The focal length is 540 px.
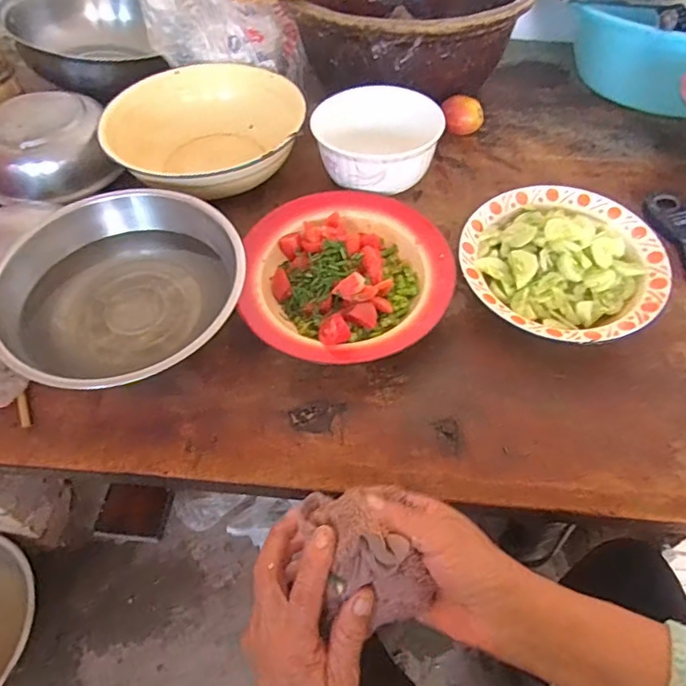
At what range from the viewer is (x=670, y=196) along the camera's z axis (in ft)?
2.14

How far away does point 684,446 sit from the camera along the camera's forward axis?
482mm

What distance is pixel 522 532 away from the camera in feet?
2.74

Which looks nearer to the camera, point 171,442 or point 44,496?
point 171,442

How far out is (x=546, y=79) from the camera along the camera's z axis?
896 mm

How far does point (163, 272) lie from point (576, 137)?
23.47 inches

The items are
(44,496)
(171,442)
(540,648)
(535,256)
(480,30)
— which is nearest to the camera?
(540,648)

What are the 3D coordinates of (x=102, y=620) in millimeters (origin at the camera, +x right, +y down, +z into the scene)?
(-431, 496, 962)

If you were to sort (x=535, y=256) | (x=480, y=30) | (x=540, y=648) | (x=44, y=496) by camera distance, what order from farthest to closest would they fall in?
(x=44, y=496) > (x=480, y=30) > (x=535, y=256) > (x=540, y=648)

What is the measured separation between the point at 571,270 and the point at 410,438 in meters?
0.25

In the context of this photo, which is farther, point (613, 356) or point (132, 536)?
point (132, 536)

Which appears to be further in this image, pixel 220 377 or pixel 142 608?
pixel 142 608

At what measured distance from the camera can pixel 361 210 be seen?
2.071 feet

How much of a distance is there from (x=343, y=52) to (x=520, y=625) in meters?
0.70

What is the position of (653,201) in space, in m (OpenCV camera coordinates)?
(0.376, -0.171, 0.650)

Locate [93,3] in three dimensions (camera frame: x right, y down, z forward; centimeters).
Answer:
(-37.9, -51.5, 81.6)

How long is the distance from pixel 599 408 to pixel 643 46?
0.57 metres

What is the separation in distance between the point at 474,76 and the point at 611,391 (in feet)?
1.61

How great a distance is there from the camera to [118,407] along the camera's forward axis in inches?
20.41

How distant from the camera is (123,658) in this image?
93.2 centimetres

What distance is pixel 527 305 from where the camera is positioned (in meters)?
0.56

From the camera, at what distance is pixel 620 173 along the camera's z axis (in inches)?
27.74

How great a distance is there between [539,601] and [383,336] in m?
0.28
